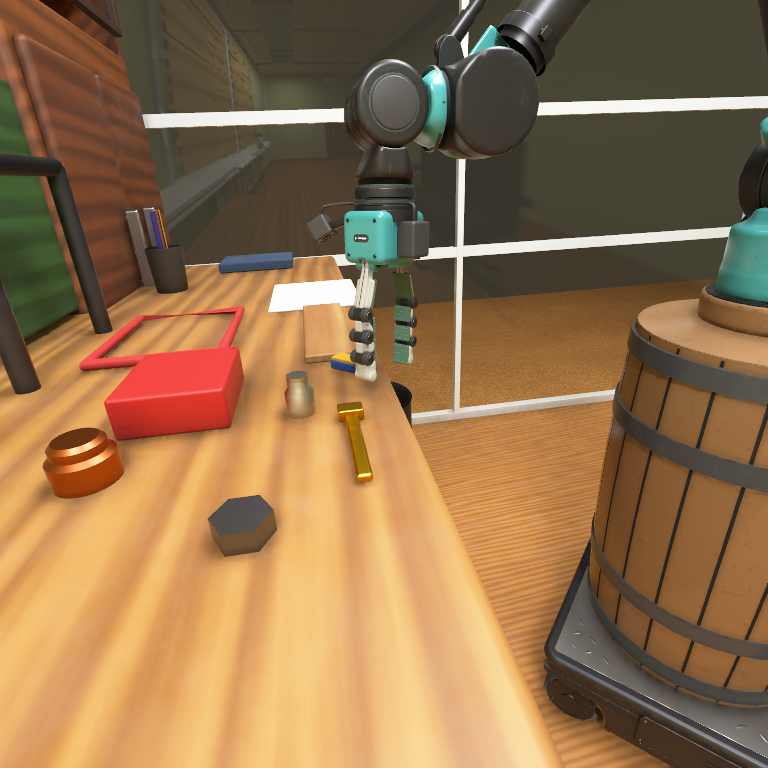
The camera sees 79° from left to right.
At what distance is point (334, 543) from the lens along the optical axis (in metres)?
0.312

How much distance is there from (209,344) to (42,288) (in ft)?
1.148

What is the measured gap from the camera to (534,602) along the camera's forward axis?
1132mm

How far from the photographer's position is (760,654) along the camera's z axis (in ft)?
2.229

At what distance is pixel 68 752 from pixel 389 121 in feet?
1.594

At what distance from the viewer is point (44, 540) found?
0.328 meters

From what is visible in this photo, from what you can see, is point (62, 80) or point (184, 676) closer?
point (184, 676)

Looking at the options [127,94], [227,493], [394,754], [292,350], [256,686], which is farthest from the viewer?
[127,94]

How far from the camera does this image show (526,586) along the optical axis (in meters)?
1.176

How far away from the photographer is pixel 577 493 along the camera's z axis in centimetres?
150.3

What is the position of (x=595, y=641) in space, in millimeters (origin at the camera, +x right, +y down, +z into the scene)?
(393, 478, 861)

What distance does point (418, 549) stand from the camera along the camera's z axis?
0.997 feet

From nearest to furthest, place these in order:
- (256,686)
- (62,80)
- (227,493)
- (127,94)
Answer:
(256,686), (227,493), (62,80), (127,94)

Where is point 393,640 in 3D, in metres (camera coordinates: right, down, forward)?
(0.005, 0.136, 0.245)

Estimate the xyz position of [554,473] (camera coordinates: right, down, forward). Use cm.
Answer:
(59.1, 31.0, 160.7)

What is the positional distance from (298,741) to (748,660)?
0.805m

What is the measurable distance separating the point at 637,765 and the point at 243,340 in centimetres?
99.9

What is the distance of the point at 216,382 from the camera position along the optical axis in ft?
1.512

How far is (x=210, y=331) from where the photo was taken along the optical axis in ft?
2.560

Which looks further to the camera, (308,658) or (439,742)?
(308,658)

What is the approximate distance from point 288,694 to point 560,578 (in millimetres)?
1149

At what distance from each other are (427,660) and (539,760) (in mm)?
62

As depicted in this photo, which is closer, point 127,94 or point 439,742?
point 439,742
